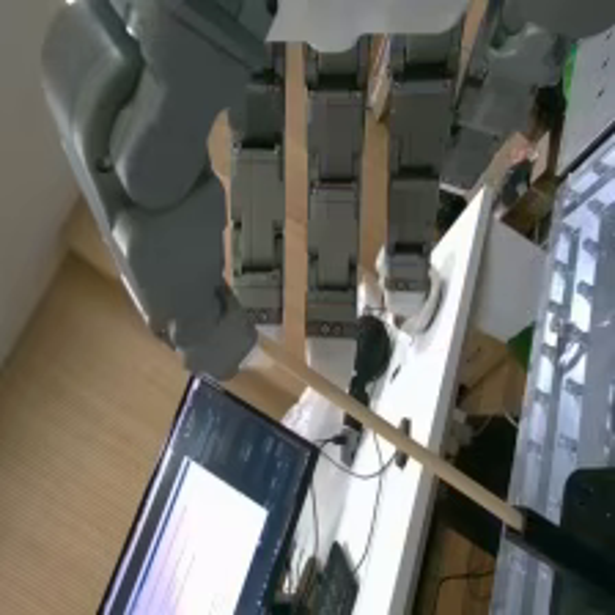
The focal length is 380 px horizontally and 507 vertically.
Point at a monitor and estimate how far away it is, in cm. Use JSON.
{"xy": [212, 531], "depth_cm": 79.9}
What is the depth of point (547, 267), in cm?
27.6
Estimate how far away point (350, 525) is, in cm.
71.4
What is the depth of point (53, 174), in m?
2.061
